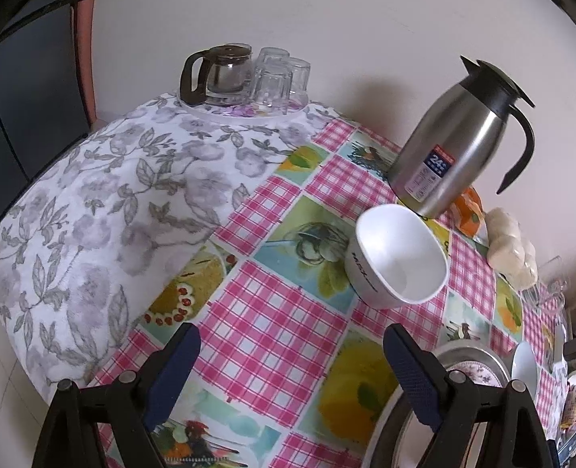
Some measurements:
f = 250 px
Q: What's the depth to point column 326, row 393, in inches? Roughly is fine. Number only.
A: 7
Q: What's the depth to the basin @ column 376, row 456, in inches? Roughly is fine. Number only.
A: 5
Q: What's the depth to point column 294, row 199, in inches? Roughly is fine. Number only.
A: 12
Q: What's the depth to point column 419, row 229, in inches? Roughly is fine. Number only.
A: 10
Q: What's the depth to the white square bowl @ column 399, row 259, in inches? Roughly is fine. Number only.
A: 11
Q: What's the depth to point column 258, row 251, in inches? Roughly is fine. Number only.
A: 10
